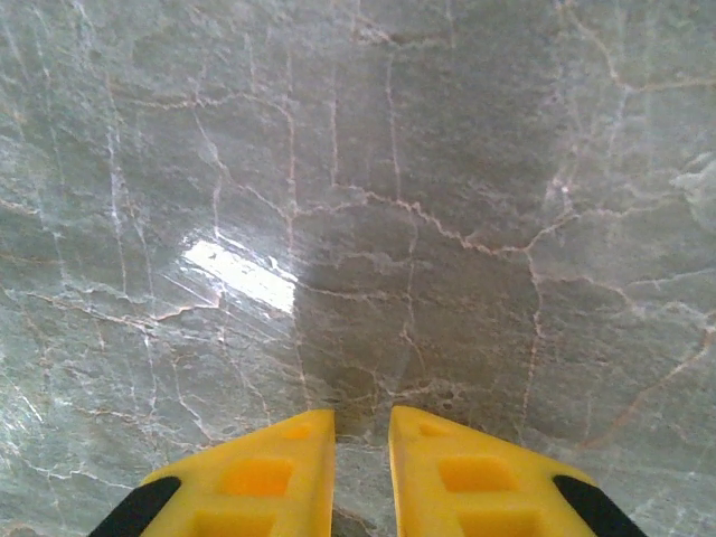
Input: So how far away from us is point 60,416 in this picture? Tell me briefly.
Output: Somewhere near 11.3 cm.
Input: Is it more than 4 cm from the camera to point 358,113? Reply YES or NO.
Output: YES
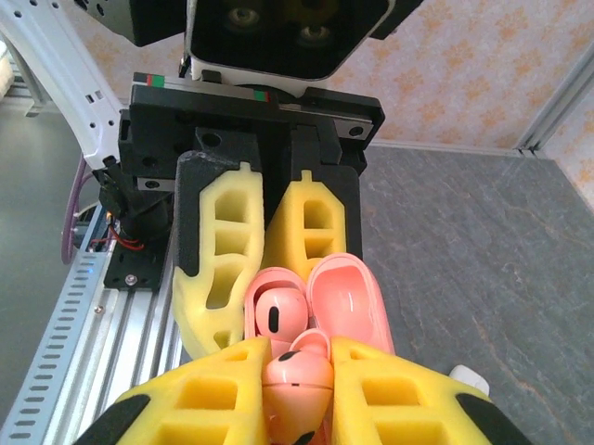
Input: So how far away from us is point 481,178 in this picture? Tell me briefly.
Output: Somewhere near 69.6 cm.
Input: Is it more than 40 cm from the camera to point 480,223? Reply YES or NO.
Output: YES
